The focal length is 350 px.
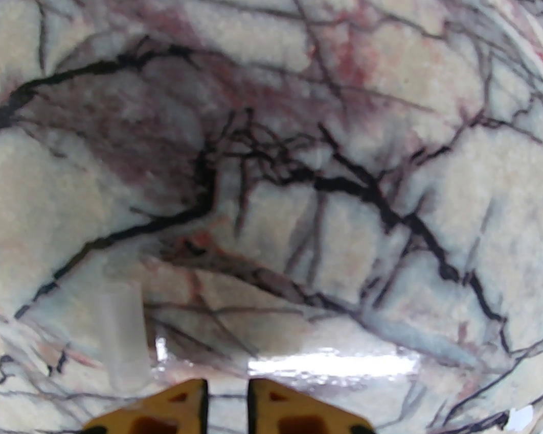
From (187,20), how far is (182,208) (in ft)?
0.188

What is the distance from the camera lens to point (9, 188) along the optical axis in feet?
0.291

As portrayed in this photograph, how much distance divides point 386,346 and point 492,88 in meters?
0.104

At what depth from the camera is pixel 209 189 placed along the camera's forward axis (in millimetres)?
96

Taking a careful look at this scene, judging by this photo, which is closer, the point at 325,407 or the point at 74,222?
the point at 325,407

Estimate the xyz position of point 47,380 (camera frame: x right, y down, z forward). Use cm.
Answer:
(-8.7, 6.6, 10.1)

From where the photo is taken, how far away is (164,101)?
0.090 m

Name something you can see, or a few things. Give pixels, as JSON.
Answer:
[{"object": "clear cap", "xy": [123, 334]}]

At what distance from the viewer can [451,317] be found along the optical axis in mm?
112

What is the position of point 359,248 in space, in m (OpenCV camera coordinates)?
(0.027, 0.010, 0.103)

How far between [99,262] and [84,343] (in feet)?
0.108

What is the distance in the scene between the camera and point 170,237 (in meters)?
0.097

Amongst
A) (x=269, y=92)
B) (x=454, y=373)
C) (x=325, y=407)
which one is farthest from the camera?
(x=454, y=373)

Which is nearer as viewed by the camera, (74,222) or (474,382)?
(74,222)

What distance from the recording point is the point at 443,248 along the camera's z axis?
0.106 m

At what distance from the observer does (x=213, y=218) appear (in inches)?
3.83

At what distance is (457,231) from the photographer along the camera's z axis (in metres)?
0.106

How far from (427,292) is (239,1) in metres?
0.113
